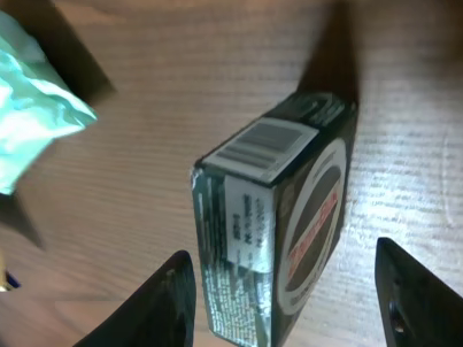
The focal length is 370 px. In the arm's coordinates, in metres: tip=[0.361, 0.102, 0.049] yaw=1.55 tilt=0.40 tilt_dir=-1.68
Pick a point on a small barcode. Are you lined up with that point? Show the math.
Small barcode: pixel (261, 151)
Spot straight below the gripper: (271, 275)
Error right in the picture ≈ -0.007 m
Error up in the picture ≈ 0.030 m
Picture right, in the arm's axes = (cos(yaw), sin(yaw)) = (cos(1.55), sin(1.55)) = (0.021, 1.000)
Picture up, in the arm's axes = (-sin(yaw), cos(yaw)) = (-1.000, 0.021)
Move = error right · picture right + error up · picture up = -0.007 · (0.021, 1.000) + 0.030 · (-1.000, 0.021) = (-0.030, -0.006) m
Goal = tip + move = (0.361, 0.102) + (-0.030, -0.006) = (0.331, 0.096) m
Length of the move = √((-0.030)² + (-0.006)²) = 0.031 m
Lined up (within 0.02 m)? 0.031 ≥ 0.02, so no
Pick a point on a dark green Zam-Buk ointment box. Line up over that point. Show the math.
Dark green Zam-Buk ointment box: pixel (269, 179)
Spot straight below the gripper: (271, 275)
Error right in the picture ≈ -0.001 m
Error up in the picture ≈ 0.029 m
Picture right, in the arm's axes = (cos(yaw), sin(yaw)) = (cos(1.55), sin(1.55)) = (0.021, 1.000)
Picture up, in the arm's axes = (-sin(yaw), cos(yaw)) = (-1.000, 0.021)
Move = error right · picture right + error up · picture up = -0.001 · (0.021, 1.000) + 0.029 · (-1.000, 0.021) = (-0.029, 0.000) m
Goal = tip + move = (0.361, 0.102) + (-0.029, 0.000) = (0.332, 0.102) m
Length of the move = √((-0.029)² + 0.000²) = 0.029 m
Lined up to begin with (within 0.02 m)? 0.029 ≥ 0.02, so no
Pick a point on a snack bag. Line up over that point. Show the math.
Snack bag: pixel (4, 106)
Spot straight below the gripper: (271, 275)
Error right in the picture ≈ -0.141 m
Error up in the picture ≈ 0.019 m
Picture right, in the arm's axes = (cos(yaw), sin(yaw)) = (cos(1.55), sin(1.55)) = (0.021, 1.000)
Picture up, in the arm's axes = (-sin(yaw), cos(yaw)) = (-1.000, 0.021)
Move = error right · picture right + error up · picture up = -0.141 · (0.021, 1.000) + 0.019 · (-1.000, 0.021) = (-0.022, -0.141) m
Goal = tip + move = (0.361, 0.102) + (-0.022, -0.141) = (0.339, -0.039) m
Length of the move = √((-0.022)² + (-0.141)²) = 0.143 m
Lined up to begin with (within 0.02 m)? 0.143 ≥ 0.02, so no
